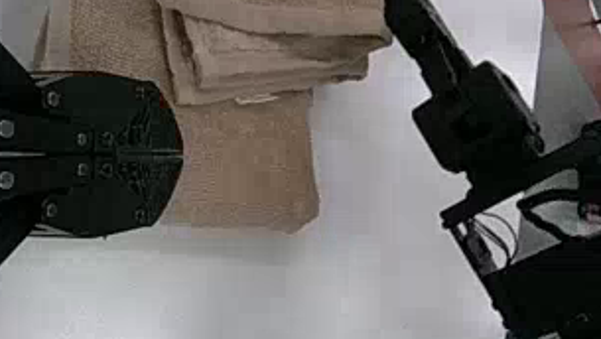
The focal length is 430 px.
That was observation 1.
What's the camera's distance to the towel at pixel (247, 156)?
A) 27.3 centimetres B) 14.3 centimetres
A
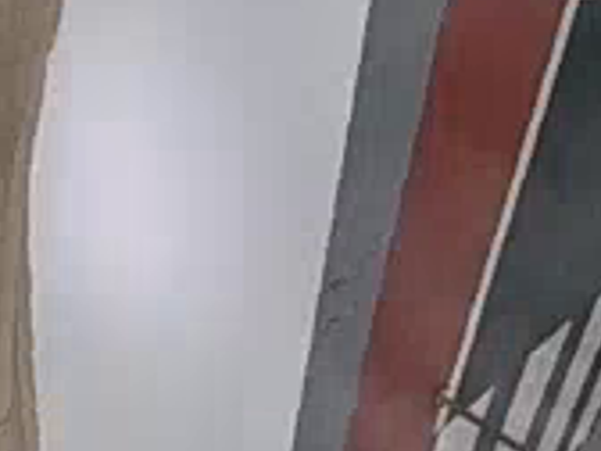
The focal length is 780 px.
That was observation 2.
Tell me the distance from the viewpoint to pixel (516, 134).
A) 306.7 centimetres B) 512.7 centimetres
A
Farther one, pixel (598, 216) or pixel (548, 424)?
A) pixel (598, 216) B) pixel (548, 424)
B
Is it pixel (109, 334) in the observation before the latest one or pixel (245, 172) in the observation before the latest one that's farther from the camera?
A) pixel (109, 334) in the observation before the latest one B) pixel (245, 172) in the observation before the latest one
B
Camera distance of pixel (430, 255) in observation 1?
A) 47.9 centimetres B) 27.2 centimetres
A
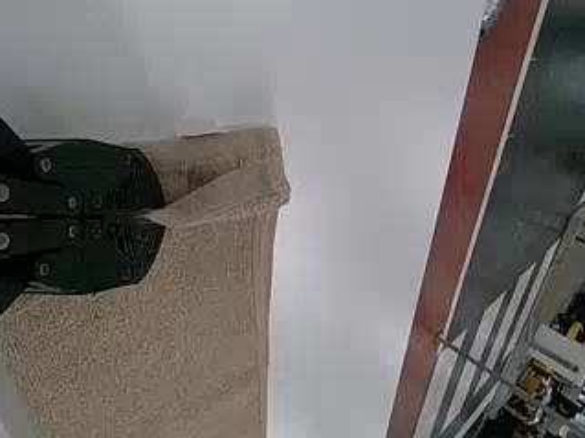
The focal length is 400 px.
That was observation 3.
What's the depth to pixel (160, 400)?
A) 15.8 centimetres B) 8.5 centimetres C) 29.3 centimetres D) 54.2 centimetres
C
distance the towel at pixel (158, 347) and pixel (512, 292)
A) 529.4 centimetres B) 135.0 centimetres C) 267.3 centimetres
A
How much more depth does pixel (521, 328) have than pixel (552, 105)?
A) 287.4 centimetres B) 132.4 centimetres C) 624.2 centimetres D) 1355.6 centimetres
A
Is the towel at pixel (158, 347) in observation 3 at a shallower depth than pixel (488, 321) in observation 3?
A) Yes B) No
A
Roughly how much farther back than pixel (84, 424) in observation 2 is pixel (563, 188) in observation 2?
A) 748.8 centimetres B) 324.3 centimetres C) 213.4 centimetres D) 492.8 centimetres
B
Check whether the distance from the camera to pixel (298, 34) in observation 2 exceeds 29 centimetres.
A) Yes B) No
A
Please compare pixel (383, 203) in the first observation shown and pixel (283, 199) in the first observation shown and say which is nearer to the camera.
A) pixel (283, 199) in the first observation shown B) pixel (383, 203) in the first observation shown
A
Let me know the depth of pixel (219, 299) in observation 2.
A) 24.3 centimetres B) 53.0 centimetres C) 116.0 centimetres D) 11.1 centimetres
B
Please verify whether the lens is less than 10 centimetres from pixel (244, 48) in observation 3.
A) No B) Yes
A
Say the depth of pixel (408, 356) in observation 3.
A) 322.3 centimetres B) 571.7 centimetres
A
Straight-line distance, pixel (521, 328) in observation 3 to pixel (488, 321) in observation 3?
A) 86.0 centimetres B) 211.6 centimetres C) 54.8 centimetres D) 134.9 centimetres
B
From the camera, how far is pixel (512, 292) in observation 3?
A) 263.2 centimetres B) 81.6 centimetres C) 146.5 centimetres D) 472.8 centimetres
D
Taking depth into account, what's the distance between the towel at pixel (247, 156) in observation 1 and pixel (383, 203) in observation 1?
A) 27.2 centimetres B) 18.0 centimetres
B
